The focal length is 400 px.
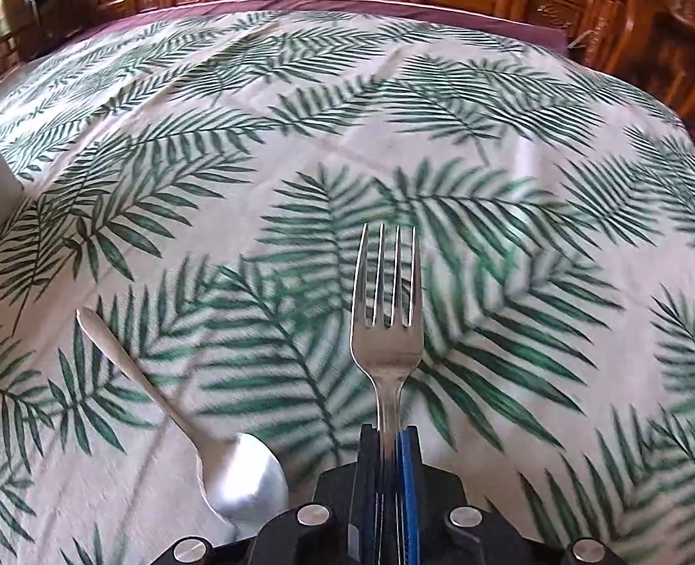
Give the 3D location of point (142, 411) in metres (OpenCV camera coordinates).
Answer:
(-0.083, 0.048, 0.137)

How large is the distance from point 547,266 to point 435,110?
14.6cm

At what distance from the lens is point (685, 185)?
22.7 cm

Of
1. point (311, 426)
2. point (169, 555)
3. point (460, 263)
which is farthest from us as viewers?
point (460, 263)

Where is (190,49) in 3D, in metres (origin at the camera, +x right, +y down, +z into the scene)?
(-0.186, -0.276, 0.378)

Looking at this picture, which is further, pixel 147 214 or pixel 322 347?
pixel 147 214

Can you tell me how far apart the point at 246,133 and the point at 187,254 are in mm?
104

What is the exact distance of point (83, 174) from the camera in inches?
9.45

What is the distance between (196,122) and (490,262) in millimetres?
226

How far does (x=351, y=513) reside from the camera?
0.075 meters

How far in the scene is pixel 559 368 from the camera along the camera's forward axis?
0.141 metres

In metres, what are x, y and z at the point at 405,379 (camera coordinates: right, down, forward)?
(0.020, 0.034, 0.134)

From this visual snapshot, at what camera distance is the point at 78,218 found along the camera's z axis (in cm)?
21.0

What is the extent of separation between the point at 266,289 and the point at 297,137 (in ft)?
0.386

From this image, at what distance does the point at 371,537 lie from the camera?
0.068 meters

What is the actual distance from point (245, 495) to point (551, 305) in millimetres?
147

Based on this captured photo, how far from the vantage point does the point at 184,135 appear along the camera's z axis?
25.2 cm

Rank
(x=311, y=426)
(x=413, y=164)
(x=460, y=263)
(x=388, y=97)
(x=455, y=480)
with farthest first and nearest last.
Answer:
1. (x=388, y=97)
2. (x=413, y=164)
3. (x=460, y=263)
4. (x=311, y=426)
5. (x=455, y=480)

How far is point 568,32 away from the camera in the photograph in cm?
74.5

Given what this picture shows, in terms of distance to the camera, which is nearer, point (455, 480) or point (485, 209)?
point (455, 480)

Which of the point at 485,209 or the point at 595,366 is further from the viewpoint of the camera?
the point at 485,209

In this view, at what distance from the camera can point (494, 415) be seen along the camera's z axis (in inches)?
5.18

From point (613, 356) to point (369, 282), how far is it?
11.3 centimetres
